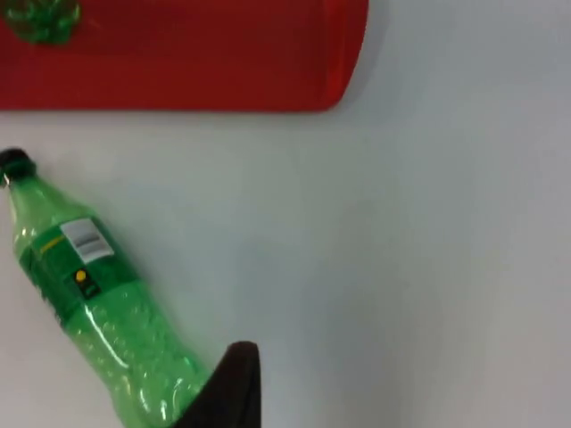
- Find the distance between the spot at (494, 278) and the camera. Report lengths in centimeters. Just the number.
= 40.6
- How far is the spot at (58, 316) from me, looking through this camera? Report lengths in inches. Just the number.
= 14.1
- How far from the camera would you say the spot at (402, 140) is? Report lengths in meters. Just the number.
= 0.445
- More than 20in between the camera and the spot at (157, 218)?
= no
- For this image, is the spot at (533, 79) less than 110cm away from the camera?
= yes
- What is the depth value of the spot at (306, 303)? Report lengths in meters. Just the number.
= 0.403
